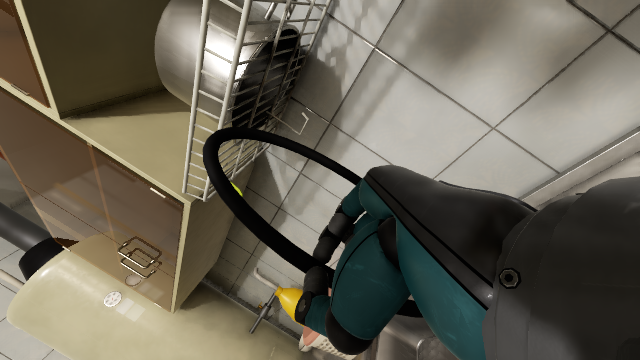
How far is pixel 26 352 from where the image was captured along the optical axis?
1.183 metres

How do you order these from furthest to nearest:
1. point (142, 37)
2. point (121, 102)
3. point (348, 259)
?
point (121, 102), point (142, 37), point (348, 259)

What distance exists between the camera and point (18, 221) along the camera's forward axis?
121.8cm

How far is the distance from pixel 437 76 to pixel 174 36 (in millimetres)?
466

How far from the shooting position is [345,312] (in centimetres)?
9.2

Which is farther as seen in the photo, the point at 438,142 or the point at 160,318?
the point at 160,318

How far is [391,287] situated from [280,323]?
1.654 meters

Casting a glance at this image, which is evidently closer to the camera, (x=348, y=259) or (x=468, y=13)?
(x=348, y=259)

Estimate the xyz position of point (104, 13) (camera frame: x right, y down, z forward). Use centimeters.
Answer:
(-40.7, -31.5, 44.1)

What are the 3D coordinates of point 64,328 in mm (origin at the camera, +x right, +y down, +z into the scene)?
(-1075, 625, 981)

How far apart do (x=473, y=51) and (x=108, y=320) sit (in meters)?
1.574

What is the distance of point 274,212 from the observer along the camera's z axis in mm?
880

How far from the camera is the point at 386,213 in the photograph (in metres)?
0.096

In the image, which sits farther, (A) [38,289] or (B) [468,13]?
(A) [38,289]

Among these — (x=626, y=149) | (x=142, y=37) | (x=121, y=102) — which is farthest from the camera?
(x=121, y=102)

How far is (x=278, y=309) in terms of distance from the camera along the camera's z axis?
4.458ft

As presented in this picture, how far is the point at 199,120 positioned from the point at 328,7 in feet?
1.461

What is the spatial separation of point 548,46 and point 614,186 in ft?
1.763

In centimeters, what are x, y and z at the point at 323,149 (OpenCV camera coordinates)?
(1.0, -8.6, 65.5)

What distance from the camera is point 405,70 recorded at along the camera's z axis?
0.483 metres

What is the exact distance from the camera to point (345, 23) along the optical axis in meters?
0.474

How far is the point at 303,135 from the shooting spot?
0.652 m

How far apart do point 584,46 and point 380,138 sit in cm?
36.4
